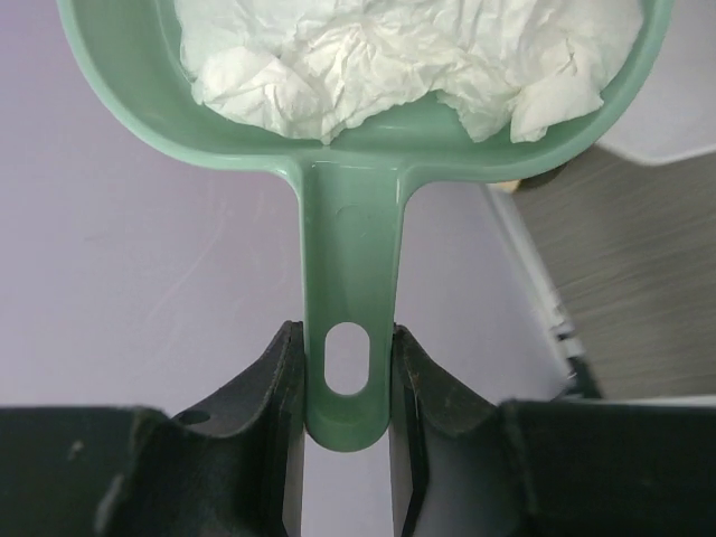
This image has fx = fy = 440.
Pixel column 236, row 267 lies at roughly 0.40 m from the camera.
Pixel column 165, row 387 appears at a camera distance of 0.34 m.
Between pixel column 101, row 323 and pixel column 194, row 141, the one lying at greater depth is pixel column 101, row 323.
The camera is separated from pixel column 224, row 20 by 0.11 m.
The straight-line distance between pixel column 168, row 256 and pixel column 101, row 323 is 0.07 m.
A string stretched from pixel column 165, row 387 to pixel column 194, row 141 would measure 0.29 m.
